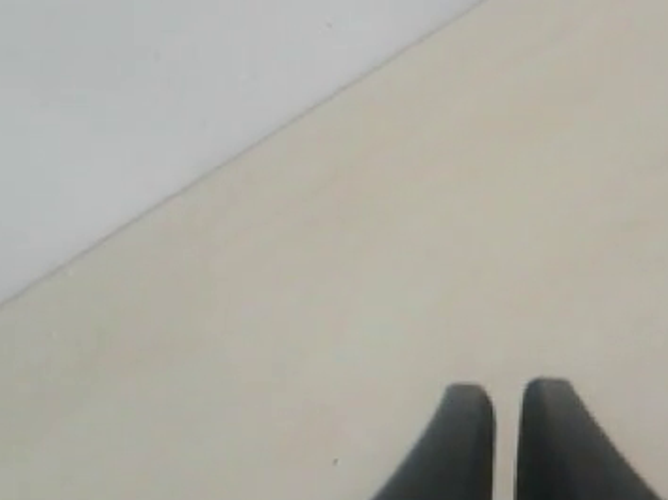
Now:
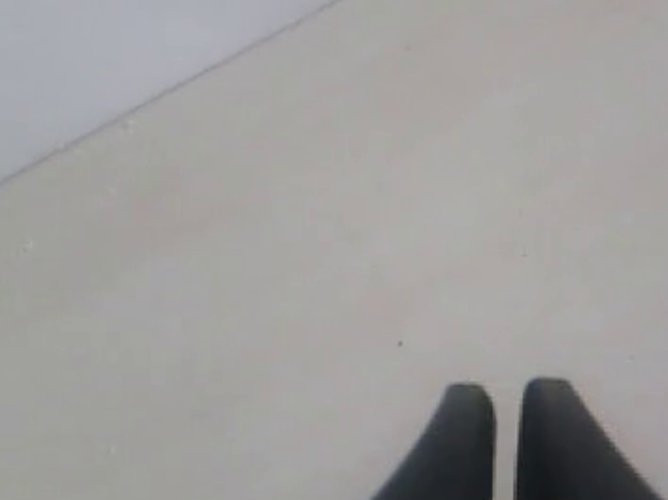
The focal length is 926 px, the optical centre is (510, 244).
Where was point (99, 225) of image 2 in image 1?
[48, 371]
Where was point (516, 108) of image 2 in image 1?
[432, 226]
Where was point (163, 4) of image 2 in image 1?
[97, 160]
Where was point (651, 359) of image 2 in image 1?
hidden
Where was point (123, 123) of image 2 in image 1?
[68, 270]
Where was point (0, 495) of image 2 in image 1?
out of view
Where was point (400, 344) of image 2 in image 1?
[339, 461]
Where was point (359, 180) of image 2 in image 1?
[292, 306]
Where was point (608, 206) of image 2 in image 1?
[521, 312]
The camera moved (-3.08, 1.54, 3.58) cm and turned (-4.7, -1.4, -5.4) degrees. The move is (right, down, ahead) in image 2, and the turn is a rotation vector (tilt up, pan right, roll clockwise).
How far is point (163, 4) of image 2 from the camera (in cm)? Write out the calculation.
Same point in image 1: (97, 160)
Lens distortion: small
With the camera's turn undone = (97, 160) rotated by (4.7, 1.4, 5.4) degrees = (132, 46)
Parallax in y = 46 - 4 = 42 px
Pixels from centre = 46 - 244 = -198 px
Depth = (focal length * move down - pixels from centre * move ahead) / parallax = (926 * 1.54 - (-198) * 3.58) / 42 = (1426.04 - (-708.84)) / 42 = 2134.88 / 42 = 50.8 cm
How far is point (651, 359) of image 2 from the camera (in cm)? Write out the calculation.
Same point in image 1: hidden, so can't triangulate
Depth ~ 41.2 cm
